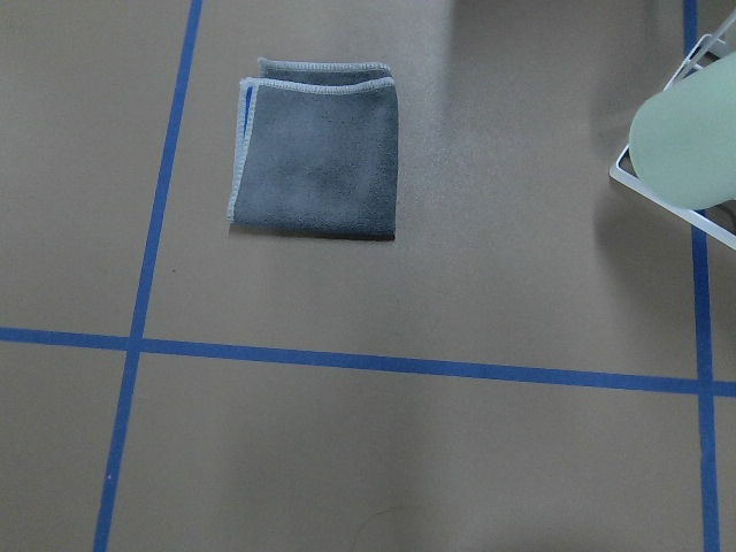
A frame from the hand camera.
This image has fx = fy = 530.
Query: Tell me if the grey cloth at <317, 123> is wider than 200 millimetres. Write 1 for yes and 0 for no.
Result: 0
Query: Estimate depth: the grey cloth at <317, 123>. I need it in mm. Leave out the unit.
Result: 406
